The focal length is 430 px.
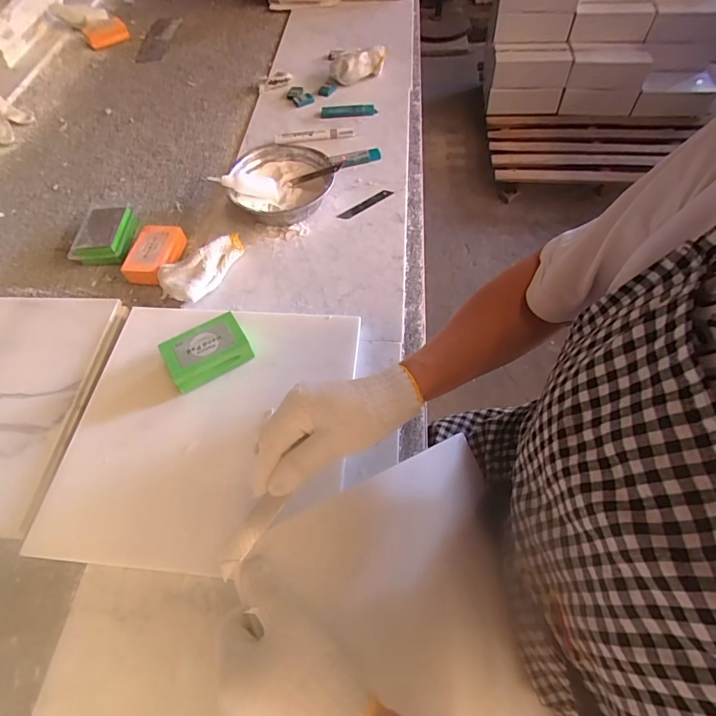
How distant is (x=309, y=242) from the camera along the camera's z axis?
2.115 feet

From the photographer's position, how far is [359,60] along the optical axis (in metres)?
0.845

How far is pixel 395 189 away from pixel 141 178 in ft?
1.468

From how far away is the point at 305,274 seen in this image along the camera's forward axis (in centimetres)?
61.3

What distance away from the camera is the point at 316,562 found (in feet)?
1.182

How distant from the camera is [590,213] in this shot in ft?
5.710

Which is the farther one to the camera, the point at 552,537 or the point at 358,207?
the point at 358,207

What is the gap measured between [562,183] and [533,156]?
179 mm

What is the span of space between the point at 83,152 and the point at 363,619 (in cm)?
90.8

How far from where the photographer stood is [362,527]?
39.9 centimetres

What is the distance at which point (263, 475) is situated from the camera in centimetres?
33.1

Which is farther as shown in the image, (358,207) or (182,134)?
(182,134)

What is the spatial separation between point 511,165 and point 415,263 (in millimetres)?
1472

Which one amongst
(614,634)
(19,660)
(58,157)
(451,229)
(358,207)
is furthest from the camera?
(451,229)

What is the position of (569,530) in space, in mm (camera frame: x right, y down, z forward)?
(127, 104, 261)

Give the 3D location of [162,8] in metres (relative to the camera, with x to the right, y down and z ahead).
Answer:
(-0.501, -0.894, 1.111)

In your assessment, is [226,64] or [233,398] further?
[226,64]

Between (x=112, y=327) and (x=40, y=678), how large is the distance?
0.379m

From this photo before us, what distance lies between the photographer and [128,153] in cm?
80.1

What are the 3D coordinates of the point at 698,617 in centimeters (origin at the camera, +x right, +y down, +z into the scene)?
(14.3, 10.9, 18.3)

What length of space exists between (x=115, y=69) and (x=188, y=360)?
88.0cm

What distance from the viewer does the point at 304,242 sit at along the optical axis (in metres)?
0.644

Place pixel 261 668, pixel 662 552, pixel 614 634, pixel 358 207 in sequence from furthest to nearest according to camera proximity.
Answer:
pixel 358 207 > pixel 261 668 > pixel 614 634 > pixel 662 552
